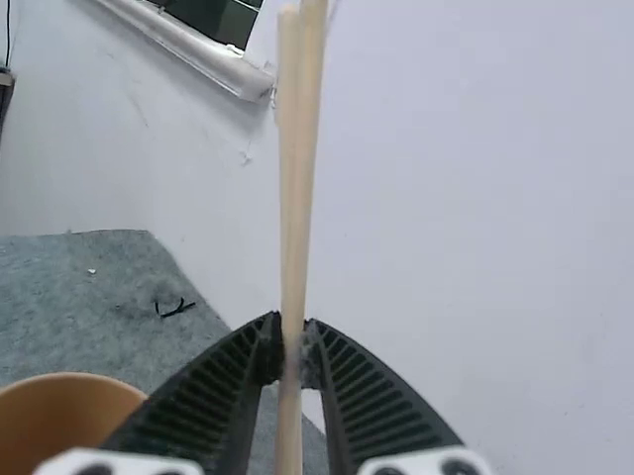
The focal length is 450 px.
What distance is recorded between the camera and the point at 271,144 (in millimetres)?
434

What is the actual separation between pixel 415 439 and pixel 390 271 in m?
0.299

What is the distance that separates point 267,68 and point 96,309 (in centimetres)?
28.0

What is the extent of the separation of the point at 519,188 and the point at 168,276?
0.368m

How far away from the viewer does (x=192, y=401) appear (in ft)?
0.293

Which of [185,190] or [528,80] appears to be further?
[185,190]

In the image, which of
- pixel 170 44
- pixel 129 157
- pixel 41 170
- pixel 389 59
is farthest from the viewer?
pixel 41 170

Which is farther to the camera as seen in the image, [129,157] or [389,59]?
[129,157]

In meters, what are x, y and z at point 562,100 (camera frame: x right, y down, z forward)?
(0.156, -0.092, 0.298)

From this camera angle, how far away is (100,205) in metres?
0.616

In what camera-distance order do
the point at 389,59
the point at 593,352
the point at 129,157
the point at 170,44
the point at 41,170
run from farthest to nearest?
the point at 41,170
the point at 129,157
the point at 170,44
the point at 389,59
the point at 593,352

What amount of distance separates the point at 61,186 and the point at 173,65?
31.5cm

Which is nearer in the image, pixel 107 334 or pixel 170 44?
pixel 107 334

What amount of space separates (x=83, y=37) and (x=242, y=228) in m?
0.395

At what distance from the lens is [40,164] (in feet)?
2.391

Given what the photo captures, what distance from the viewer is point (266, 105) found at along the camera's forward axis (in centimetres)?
43.4

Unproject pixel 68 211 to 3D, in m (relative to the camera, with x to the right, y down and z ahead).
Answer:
(-0.394, -0.042, 0.685)

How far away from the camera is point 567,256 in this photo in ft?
1.002

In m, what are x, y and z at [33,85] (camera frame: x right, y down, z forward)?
(-0.474, -0.248, 0.721)

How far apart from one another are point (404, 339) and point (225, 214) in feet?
0.755

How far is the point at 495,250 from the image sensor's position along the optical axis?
13.02 inches

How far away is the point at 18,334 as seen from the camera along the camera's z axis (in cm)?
36.2

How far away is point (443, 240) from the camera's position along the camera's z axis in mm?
351
